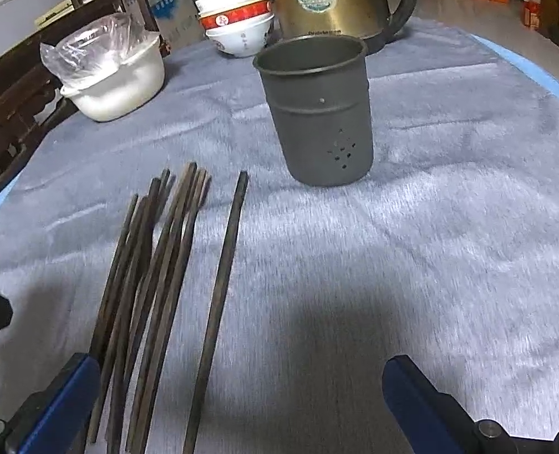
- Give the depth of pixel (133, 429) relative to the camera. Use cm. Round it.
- It's about 17 cm away.
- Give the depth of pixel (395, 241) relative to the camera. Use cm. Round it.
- It's about 22 cm away.
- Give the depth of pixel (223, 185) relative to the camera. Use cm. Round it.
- It's about 30 cm away.
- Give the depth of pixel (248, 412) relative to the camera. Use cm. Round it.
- It's about 17 cm away.
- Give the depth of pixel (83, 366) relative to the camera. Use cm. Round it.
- It's about 9 cm away.
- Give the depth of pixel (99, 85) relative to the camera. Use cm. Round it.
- It's about 41 cm away.
